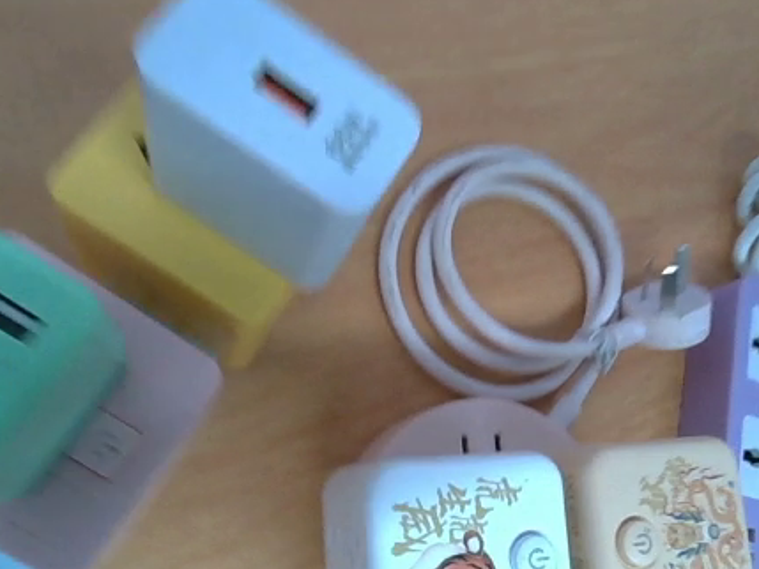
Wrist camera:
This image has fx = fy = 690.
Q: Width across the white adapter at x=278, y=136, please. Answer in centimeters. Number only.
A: 5.1
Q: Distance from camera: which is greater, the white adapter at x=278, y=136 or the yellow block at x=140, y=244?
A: yellow block
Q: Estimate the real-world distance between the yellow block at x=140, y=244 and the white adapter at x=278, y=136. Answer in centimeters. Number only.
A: 5.7
